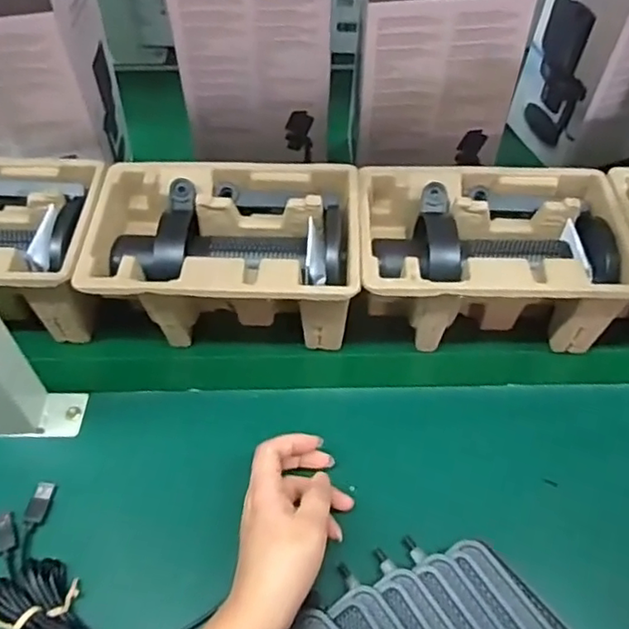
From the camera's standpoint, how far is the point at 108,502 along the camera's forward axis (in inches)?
19.37

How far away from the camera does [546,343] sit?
573 millimetres

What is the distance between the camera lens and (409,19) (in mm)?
518

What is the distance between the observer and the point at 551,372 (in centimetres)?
58.7

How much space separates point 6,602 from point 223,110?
464 mm

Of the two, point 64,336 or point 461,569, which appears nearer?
point 461,569

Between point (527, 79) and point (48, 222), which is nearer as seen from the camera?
point (48, 222)

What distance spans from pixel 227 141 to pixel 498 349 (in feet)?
1.170

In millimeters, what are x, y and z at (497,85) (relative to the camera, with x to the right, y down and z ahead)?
(173, -217, 571)

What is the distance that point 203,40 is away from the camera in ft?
1.819

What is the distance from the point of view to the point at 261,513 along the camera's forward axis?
407mm

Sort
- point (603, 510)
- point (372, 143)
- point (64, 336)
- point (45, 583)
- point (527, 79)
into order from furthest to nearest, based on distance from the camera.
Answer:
1. point (527, 79)
2. point (372, 143)
3. point (64, 336)
4. point (603, 510)
5. point (45, 583)

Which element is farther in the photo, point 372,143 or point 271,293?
point 372,143

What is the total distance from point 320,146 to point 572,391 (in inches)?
14.17

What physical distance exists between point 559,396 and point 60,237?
1.431 ft

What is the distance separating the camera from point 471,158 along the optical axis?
63.8 centimetres

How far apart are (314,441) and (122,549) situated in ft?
0.543

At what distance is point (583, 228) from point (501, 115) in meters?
0.144

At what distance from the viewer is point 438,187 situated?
0.549 meters

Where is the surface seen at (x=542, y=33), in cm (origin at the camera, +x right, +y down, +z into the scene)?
(25.2, -31.1, 66.5)

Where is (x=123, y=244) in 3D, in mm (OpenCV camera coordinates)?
(-167, -62, 536)

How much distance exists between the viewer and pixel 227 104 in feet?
2.028

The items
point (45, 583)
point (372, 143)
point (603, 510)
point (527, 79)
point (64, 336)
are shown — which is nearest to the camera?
point (45, 583)
